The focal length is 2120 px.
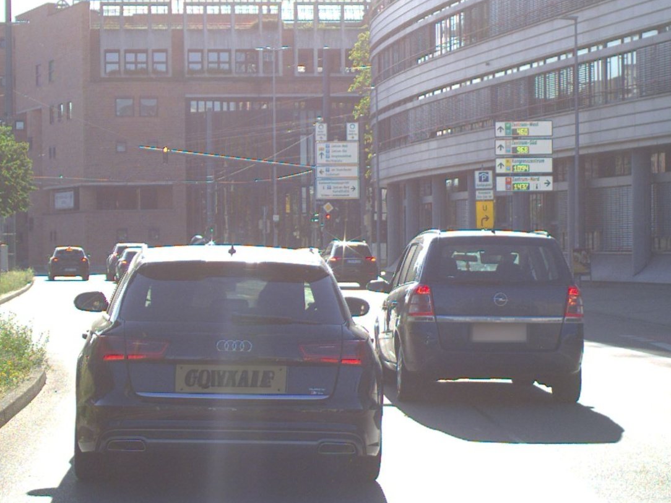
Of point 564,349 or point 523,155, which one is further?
point 523,155

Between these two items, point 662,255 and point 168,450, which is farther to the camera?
point 662,255

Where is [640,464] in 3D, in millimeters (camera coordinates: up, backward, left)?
(-1506, -15103, -2174)

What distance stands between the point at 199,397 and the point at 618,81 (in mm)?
58141

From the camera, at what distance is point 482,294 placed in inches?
744

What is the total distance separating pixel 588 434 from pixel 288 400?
630 cm

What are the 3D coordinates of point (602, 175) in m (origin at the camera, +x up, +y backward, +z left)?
(2.56, -71.85, -9.05)

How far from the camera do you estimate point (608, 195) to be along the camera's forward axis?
7194cm

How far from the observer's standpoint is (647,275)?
2631 inches

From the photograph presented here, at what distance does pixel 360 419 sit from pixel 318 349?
50 centimetres

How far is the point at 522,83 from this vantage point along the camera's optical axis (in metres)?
77.7

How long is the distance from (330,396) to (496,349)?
7.46m

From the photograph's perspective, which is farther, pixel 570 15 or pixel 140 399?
pixel 570 15

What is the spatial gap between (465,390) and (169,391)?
858 cm

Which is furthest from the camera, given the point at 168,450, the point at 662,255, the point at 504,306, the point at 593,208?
the point at 593,208

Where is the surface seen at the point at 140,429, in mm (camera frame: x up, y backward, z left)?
(-964, -11570, 1068)

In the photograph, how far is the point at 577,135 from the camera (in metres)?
66.1

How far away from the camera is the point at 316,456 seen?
1153 centimetres

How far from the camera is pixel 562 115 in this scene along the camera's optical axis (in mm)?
73657

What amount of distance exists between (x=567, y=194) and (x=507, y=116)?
13717 mm

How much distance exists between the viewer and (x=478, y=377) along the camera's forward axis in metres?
19.0

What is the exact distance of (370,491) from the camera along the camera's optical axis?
40.3 feet

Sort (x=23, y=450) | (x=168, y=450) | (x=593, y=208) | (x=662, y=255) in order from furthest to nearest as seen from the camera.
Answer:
(x=593, y=208) > (x=662, y=255) > (x=23, y=450) > (x=168, y=450)
